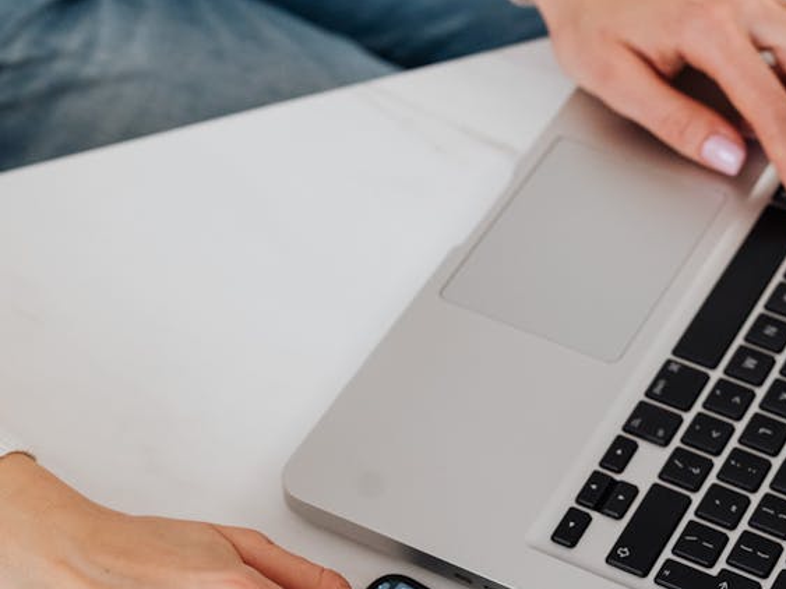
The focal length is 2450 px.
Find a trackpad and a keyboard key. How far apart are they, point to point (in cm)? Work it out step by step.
Trackpad: at (588, 246), depth ≈ 102.8 cm
Keyboard key: at (740, 286), depth ≈ 100.2 cm
Difference in the image plane ≈ 6.4 cm
Depth difference = 102.8 - 100.2 = 2.6 cm
Distance = √(difference in the image plane² + depth difference²) = √(6.4² + 2.6²) = 6.9 cm
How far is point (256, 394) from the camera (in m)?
0.990
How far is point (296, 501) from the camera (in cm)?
93.9
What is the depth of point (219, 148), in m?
1.086
